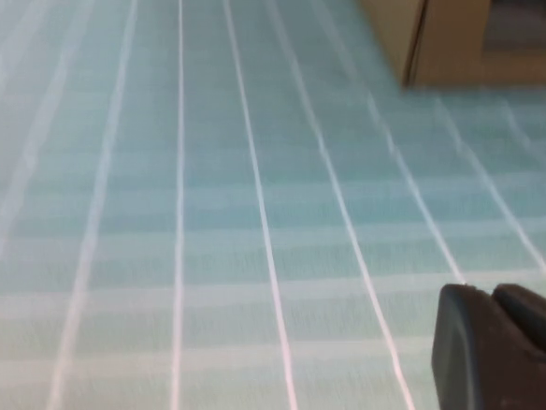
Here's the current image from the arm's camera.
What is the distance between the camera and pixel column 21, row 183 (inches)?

13.1in.

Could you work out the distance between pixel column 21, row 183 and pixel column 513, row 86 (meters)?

0.369m.

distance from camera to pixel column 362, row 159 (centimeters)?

37.2cm.

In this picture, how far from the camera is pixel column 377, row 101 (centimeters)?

43.0cm.

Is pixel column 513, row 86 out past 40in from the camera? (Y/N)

N.

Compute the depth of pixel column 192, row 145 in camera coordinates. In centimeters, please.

37.4cm.

